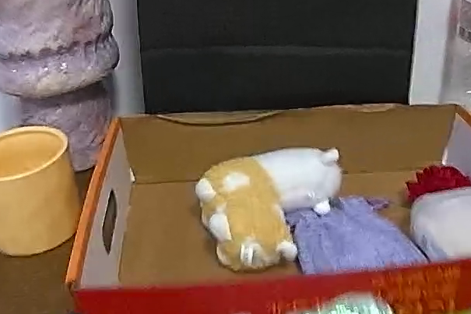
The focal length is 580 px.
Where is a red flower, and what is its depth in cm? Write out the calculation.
Position in the image: (437, 181)
Endpoints: (406, 188), (463, 173)
Size in pixels = sqrt((463 - 406)^2 + (188 - 173)^2) = 59 px
Physical size: about 5.3 cm
Distance from the camera = focal length * physical size / size in pixels = 580 * 5.3 / 59 = 52.1 cm
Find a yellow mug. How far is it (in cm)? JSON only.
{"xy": [20, 190], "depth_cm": 42.2}
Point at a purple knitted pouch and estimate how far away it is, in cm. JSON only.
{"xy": [346, 236], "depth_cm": 45.0}
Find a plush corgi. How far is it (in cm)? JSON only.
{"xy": [253, 206], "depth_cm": 42.7}
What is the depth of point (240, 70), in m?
0.524
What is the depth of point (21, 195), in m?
0.425
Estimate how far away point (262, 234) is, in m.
0.413
